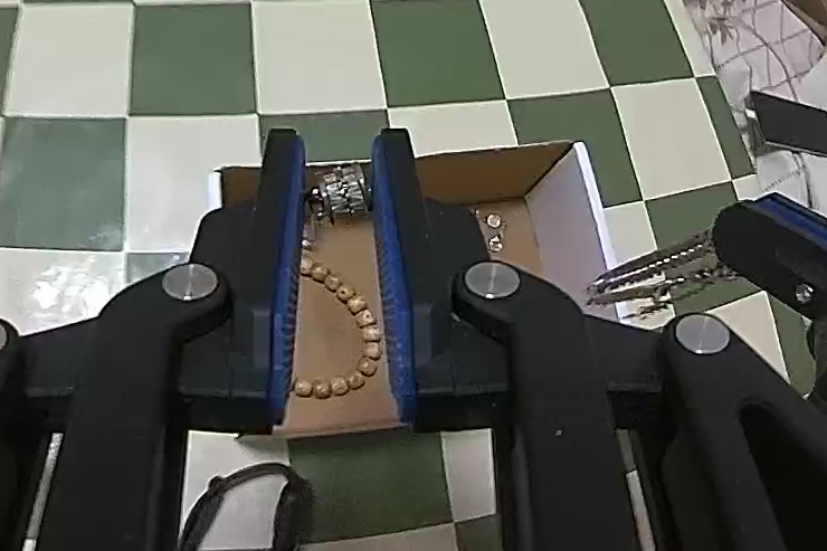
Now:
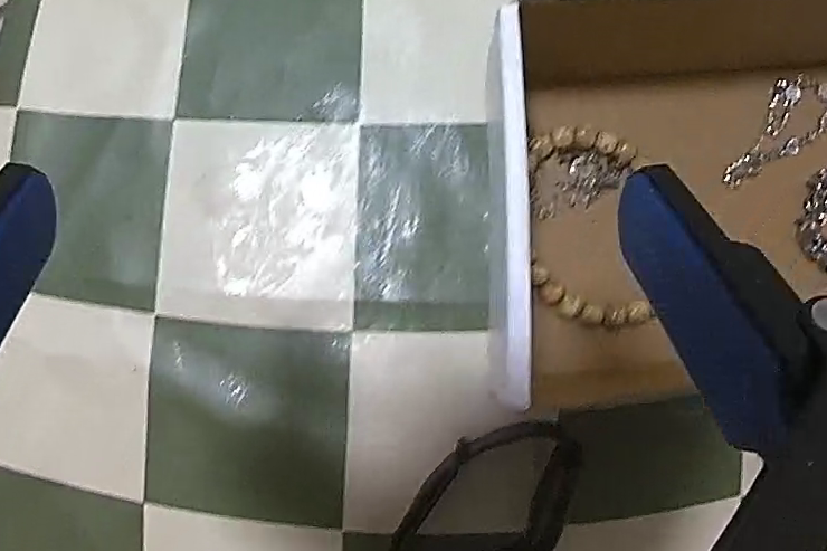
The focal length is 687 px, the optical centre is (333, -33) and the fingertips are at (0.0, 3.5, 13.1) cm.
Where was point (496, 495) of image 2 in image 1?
[246, 521]
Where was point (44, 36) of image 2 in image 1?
out of view
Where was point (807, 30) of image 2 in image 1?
[465, 180]
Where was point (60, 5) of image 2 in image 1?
out of view
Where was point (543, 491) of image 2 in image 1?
[280, 517]
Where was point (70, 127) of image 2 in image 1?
out of view
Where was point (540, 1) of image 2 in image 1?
[236, 170]
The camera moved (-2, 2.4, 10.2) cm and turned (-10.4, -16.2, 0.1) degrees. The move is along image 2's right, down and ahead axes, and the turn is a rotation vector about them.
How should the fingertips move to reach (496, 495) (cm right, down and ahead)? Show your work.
Same point in image 1: (246, 521)
Lens distortion: too large to triangulate
Depth by eye ≈ 18.4 cm
Right of the camera ≈ 5.8 cm
Down from the camera ≈ 18.6 cm
Offset = (right, down, depth) - fingertips = (5.8, 18.6, 18.4) - (0.0, 3.5, 13.1) = (5.8, 15.1, 5.3) cm
Is that point where the fingertips would close? no
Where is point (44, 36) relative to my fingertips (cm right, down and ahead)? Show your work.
Same point in image 1: out of view, so can't triangulate
Depth by eye ≈ 29.4 cm
Right of the camera ≈ -13.2 cm
Down from the camera ≈ 3.1 cm
Offset = (right, down, depth) - fingertips = (-13.2, 3.1, 29.4) - (0.0, 3.5, 13.1) = (-13.2, -0.4, 16.3) cm
Is that point where the fingertips would close? no
